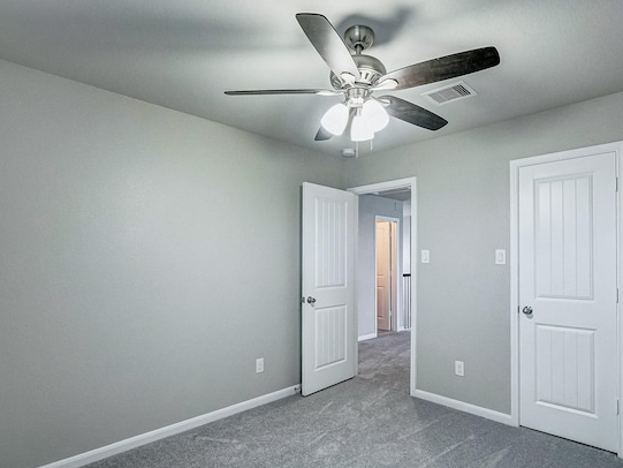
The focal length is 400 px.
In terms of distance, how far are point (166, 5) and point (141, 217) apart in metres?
1.52

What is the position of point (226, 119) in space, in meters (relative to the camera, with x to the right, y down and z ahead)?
(-0.68, -0.92, 3.20)

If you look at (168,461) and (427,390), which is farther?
(427,390)

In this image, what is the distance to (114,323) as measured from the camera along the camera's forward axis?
107 inches

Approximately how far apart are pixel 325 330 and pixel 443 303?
1176mm

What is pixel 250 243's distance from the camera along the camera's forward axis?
3.51m

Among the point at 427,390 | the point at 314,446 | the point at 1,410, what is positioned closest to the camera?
the point at 1,410

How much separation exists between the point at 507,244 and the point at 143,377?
115 inches

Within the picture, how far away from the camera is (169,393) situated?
2974 mm

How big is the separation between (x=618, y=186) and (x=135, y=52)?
3.12m

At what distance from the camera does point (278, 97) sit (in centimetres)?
271

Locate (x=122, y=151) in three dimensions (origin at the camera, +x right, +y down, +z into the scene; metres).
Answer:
(-1.30, -0.57, 2.78)

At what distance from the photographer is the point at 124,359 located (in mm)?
2758

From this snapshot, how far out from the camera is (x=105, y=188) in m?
2.70

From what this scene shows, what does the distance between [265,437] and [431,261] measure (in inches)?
79.1

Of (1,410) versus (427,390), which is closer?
(1,410)

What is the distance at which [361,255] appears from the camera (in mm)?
6330

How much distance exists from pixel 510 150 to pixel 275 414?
9.43 feet

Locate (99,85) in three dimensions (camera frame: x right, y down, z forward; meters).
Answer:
(-1.37, -0.96, 2.63)

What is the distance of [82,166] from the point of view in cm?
260

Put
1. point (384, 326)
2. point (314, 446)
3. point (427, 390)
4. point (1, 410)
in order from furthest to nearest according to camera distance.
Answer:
point (384, 326)
point (427, 390)
point (314, 446)
point (1, 410)

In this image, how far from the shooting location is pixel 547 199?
2921 mm

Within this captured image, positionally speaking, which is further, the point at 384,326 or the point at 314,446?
the point at 384,326
